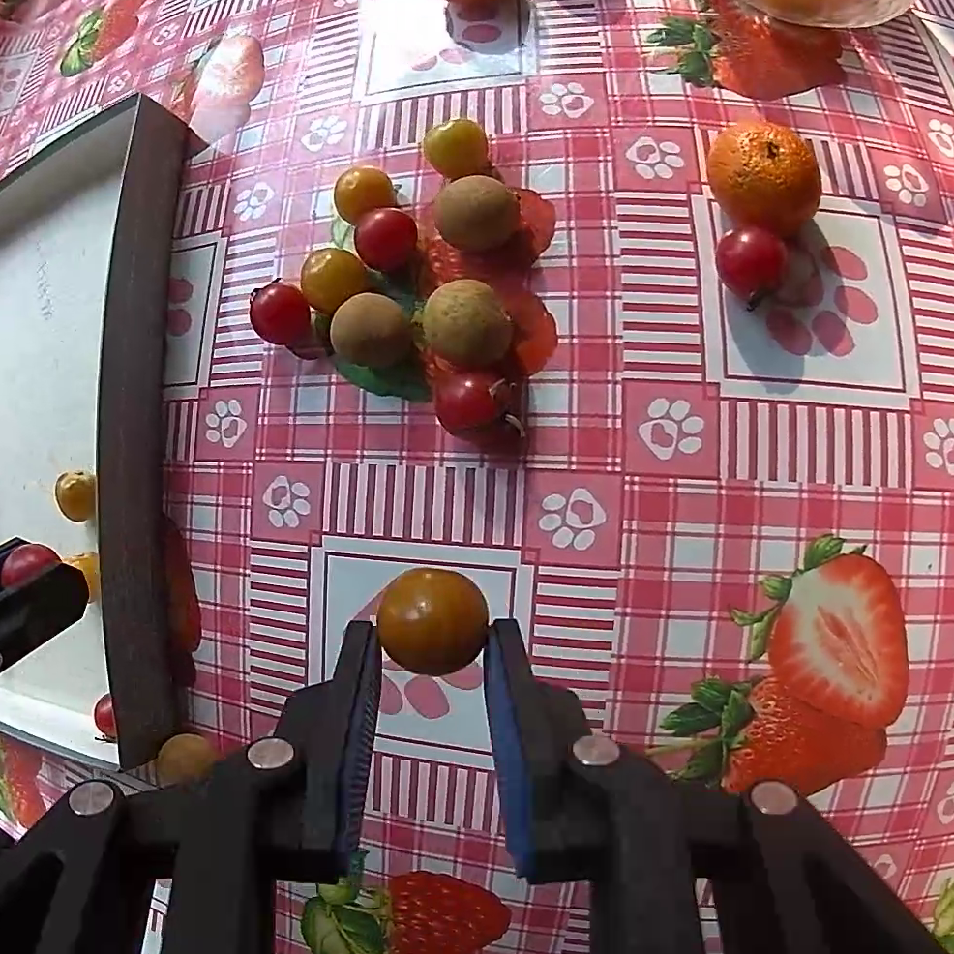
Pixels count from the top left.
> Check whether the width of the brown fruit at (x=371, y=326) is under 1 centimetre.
no
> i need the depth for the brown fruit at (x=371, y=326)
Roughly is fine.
17 centimetres
